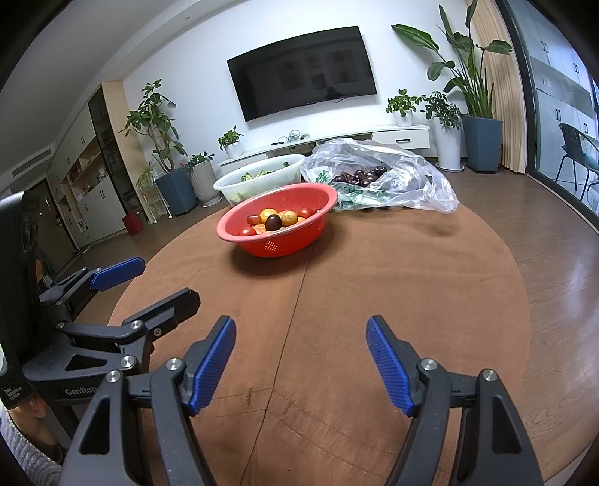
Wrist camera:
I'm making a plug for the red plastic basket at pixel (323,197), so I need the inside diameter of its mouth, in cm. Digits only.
18.4
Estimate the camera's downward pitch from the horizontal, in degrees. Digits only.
30
